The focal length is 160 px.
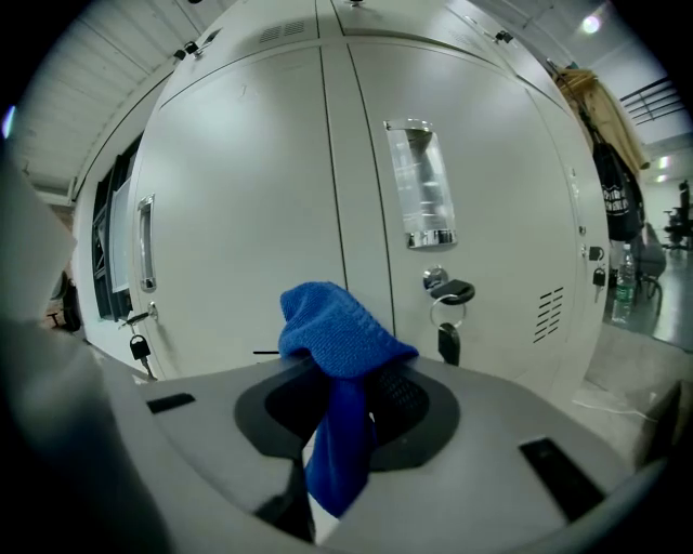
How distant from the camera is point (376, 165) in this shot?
0.107 meters

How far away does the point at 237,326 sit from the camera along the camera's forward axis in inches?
4.67

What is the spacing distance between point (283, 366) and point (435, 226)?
0.134m

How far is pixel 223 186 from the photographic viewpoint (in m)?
0.108

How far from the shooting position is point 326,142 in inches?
4.14

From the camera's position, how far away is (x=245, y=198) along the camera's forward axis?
0.358 ft

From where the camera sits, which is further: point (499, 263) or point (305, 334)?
point (499, 263)

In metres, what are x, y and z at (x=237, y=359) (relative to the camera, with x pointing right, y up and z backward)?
(-0.101, -0.079, -0.122)

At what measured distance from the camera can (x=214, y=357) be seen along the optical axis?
0.399 ft

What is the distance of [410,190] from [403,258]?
51 millimetres

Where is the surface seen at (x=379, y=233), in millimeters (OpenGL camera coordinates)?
(22, 28, -112)

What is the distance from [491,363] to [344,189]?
214mm

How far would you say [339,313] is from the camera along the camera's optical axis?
8.8cm

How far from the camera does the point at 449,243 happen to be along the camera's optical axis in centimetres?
11.3

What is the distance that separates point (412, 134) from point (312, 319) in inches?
6.23

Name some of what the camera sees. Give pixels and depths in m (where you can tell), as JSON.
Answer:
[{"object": "blue cloth", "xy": [340, 331], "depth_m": 0.083}, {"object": "key", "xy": [446, 340]}, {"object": "clear card holder", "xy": [423, 183]}, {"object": "handle", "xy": [146, 243]}]

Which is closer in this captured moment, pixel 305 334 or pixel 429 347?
pixel 305 334
